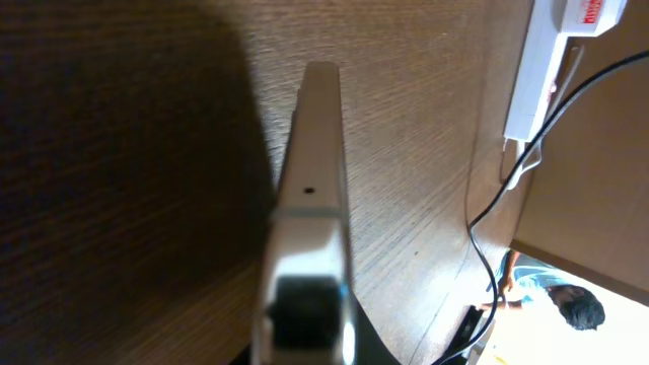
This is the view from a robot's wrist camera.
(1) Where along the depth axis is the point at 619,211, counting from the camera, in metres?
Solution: 0.624 m
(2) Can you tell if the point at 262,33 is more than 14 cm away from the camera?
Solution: no
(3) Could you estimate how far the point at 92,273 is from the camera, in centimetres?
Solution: 6.9 cm
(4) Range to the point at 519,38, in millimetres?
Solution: 280 mm
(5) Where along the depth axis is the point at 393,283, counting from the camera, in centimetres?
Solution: 21.0 cm
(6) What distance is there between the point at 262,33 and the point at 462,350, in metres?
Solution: 0.546 m
